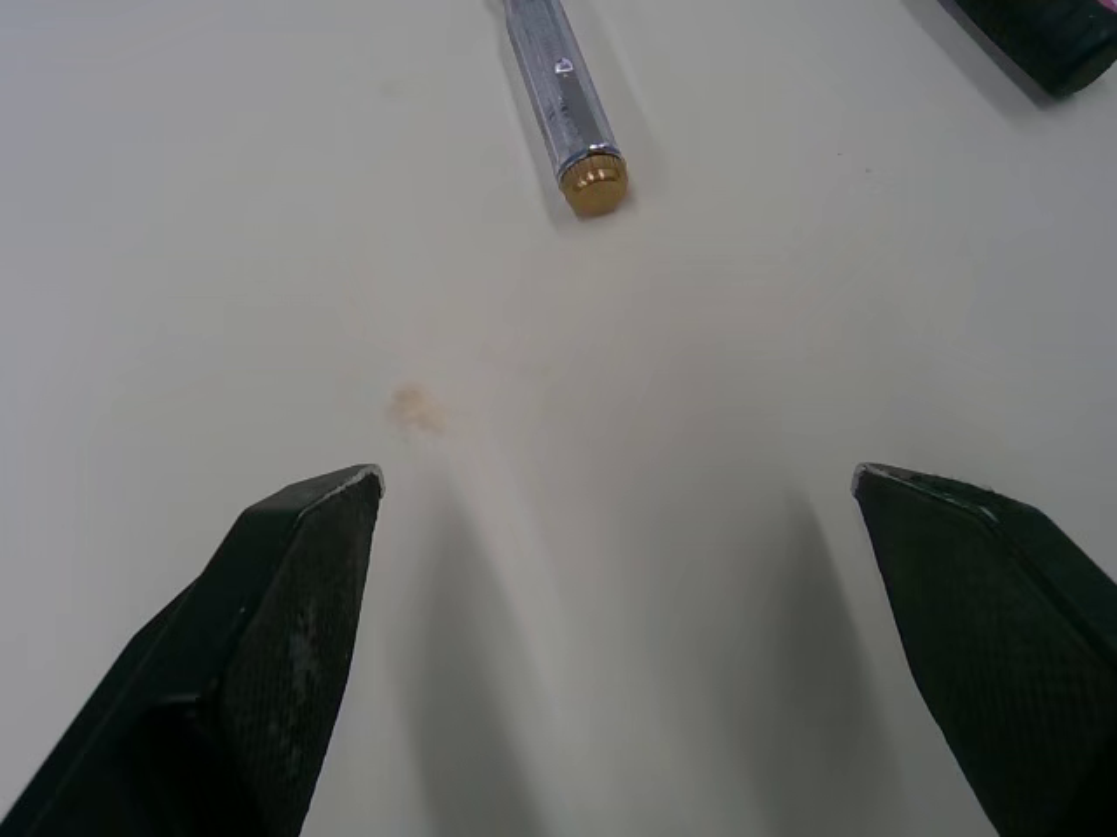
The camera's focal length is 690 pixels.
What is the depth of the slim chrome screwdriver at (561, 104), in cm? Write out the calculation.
Real span ≈ 1.5 cm
Edges: (534, 116), (595, 91)
Span in the image = √((595 - 534)² + (116 - 91)²) = 66 px
Depth = focal length × real span / span in the image = 690 × 1.5 / 66 = 15.7 cm
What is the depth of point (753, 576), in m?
0.12
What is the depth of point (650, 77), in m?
0.16
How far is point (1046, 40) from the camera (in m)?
0.13
